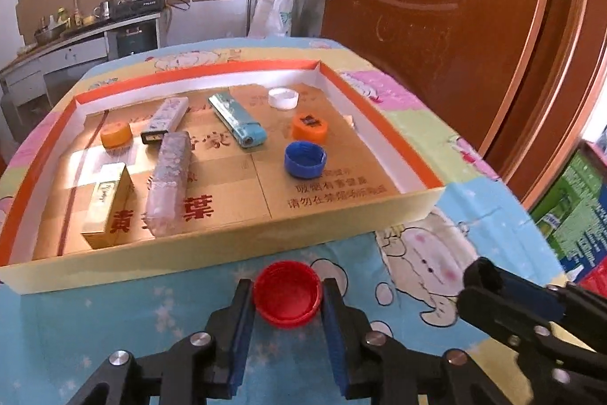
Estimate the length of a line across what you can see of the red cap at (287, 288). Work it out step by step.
Actual size: about 3.1 cm
Edge pixels: (287, 260), (287, 329)
Size in the image = 329 - 260 = 69 px
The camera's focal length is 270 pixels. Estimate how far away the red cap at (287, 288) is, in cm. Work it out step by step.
Distance from the camera = focal length * actual size / size in the image = 270 * 3.1 / 69 = 12.1 cm
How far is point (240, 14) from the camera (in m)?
1.603
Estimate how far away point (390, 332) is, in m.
0.127
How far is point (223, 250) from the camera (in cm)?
13.6
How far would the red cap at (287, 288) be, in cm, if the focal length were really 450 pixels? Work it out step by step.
Distance from the camera = focal length * actual size / size in the image = 450 * 3.1 / 69 = 20.2 cm
